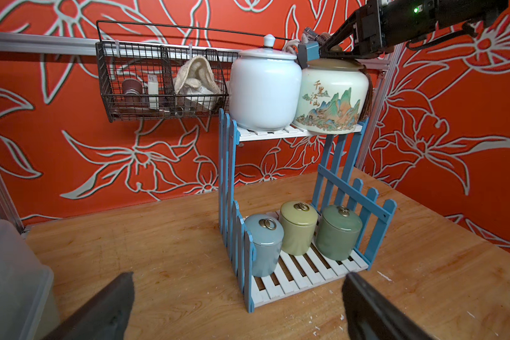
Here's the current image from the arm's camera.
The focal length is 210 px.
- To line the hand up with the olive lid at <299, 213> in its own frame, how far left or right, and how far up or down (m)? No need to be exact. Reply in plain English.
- In gripper coordinates, pointing the fingers straight at the olive lid at <299, 213> calls for a shift of 0.14 meters right and 0.20 meters down.
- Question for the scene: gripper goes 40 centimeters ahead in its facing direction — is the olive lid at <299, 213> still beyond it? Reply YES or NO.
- NO
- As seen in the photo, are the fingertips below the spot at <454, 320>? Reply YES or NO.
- NO.
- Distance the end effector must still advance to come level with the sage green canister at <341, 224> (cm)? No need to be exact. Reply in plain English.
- Along the tool axis, the sage green canister at <341, 224> sits beyond the tool tip by 27 centimeters.
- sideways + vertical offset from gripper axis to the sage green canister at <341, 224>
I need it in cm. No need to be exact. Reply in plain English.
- To center the sage green canister at <341, 224> on the tool axis, the gripper moves 22 centimeters right and 21 centimeters down.
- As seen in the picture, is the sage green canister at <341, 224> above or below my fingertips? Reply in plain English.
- The sage green canister at <341, 224> appears above the fingertips in the picture.
